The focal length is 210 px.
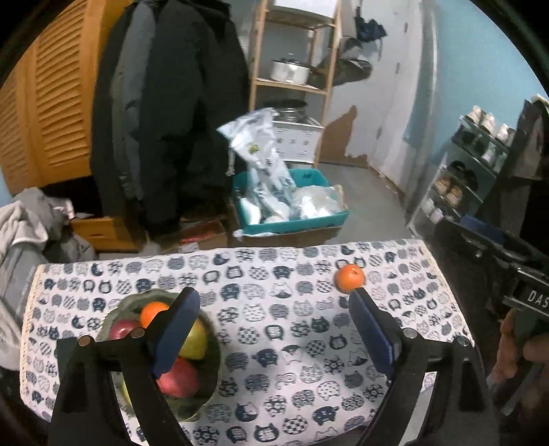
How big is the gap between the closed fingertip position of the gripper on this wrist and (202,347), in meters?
0.23

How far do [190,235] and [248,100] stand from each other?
0.57m

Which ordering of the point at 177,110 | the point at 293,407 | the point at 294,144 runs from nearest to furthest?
1. the point at 293,407
2. the point at 177,110
3. the point at 294,144

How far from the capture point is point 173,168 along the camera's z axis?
1.711 ft

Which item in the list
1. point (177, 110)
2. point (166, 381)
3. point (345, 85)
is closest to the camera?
point (166, 381)

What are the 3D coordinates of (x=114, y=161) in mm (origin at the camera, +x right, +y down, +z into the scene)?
(-450, -200, 450)

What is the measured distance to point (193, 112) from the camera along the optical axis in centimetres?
45.5

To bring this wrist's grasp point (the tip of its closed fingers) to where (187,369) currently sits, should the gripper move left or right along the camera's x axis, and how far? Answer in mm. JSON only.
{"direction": "left", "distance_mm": 123}

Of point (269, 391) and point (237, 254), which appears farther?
point (237, 254)

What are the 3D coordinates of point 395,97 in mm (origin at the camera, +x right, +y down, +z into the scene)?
(1071, -1175, 1334)

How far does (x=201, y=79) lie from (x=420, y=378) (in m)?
0.64

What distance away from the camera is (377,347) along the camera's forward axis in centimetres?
7.0

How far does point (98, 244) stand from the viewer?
716mm

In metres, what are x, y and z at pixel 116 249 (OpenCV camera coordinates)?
(-0.711, 0.081, 0.759)

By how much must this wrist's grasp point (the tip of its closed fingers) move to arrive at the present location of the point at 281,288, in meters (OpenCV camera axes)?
(0.017, 0.081, 0.292)

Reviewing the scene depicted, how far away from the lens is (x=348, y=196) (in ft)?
4.73

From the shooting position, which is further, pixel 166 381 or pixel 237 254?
pixel 237 254

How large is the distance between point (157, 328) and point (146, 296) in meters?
0.35

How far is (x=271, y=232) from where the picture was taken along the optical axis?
60.0cm

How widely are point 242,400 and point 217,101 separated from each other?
670mm

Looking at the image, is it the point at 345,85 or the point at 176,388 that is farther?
the point at 345,85

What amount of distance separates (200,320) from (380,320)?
0.30 metres

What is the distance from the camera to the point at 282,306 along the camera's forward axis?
0.39 meters

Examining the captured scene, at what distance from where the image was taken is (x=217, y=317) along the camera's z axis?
13.80 inches

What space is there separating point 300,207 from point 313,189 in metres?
0.07

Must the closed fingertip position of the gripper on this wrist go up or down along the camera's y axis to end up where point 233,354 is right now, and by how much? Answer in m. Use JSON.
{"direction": "down", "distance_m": 0.167}

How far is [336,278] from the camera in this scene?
440 millimetres
